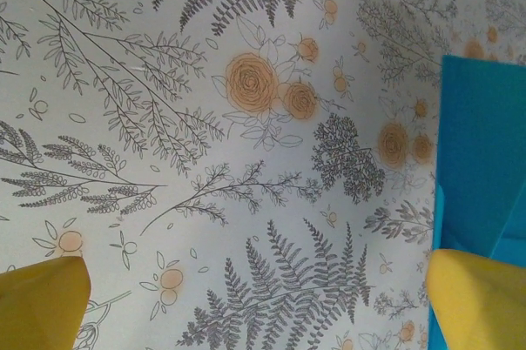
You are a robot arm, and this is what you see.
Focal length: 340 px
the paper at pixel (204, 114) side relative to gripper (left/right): left
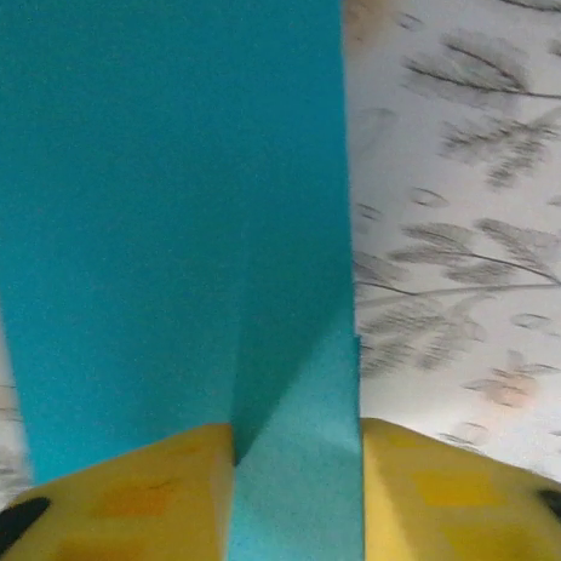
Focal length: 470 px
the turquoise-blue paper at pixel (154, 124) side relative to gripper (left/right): left
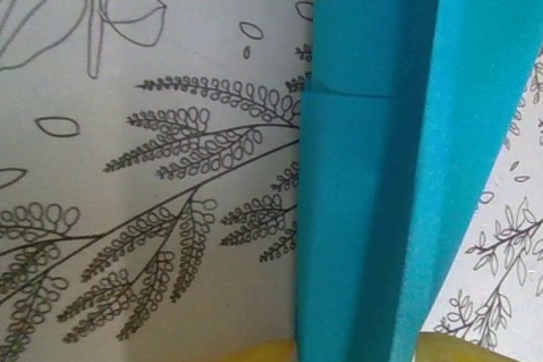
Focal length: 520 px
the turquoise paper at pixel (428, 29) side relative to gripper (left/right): right
